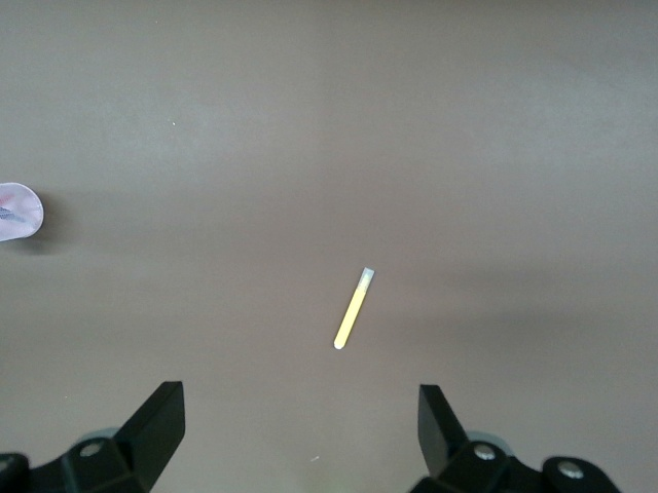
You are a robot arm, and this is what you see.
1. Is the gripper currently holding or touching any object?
No, the gripper's jaws are open and are not holding anything.
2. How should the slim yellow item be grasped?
It should be gripped gently across its narrow width, near the middle of its length.
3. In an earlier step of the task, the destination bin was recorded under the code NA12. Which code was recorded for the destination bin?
NA12
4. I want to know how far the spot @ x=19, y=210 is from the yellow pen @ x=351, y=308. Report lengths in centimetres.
About 48.4 centimetres.
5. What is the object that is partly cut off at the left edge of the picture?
A pale, rounded object with pinkish markings
